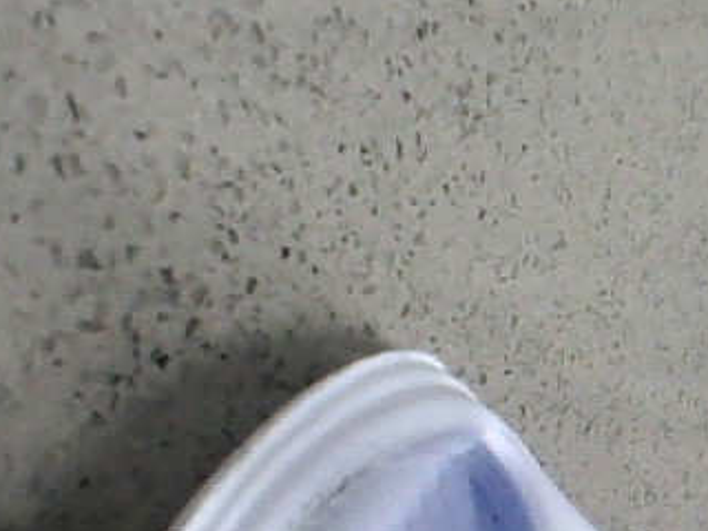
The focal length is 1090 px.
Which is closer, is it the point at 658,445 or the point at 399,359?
the point at 399,359

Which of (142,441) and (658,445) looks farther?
(658,445)

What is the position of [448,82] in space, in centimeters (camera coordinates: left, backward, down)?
(-1.6, -19.1, -3.2)

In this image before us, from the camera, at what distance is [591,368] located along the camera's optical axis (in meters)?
0.242

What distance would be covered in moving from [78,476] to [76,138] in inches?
1.56

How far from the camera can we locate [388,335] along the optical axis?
0.593 ft

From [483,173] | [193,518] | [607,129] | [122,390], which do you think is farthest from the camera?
[607,129]

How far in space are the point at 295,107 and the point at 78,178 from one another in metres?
0.039

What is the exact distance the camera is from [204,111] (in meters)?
0.147

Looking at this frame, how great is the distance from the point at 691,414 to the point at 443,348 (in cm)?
12.9

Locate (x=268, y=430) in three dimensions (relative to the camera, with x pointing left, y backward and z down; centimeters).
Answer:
(1.0, -12.4, 1.9)

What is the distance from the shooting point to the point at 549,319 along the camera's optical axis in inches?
8.85

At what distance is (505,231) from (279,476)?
10.1cm

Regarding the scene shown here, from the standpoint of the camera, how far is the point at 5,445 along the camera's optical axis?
125mm

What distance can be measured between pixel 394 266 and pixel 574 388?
0.074 metres

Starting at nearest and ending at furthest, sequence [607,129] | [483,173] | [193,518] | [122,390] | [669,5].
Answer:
1. [193,518]
2. [122,390]
3. [483,173]
4. [607,129]
5. [669,5]

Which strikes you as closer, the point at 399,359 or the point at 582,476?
the point at 399,359

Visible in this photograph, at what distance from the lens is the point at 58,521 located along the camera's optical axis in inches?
5.16

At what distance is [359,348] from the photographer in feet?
0.573

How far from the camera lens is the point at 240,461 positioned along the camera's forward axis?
11.9 cm

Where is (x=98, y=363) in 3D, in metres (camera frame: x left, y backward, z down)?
(0.030, -0.134, 0.012)

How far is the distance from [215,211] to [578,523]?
73mm

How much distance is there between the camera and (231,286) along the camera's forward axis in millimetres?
152
